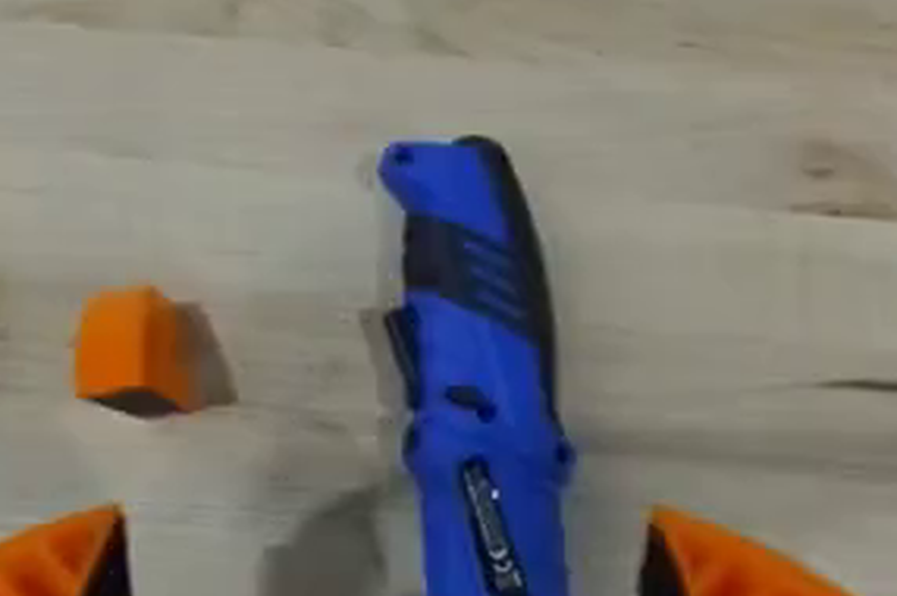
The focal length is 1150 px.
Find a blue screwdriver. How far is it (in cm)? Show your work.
Position in the image: (472, 421)
Edges: (416, 488), (569, 468)
Span in pixels = √((569 - 416)² + (488 - 468)²) = 154 px
Real span ≈ 5.1 cm
Depth = focal length × real span / span in pixels = 1150 × 5.1 / 154 = 38.1 cm
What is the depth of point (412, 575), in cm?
41.0
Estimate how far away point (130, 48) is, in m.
0.418
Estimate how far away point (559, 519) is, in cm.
38.0
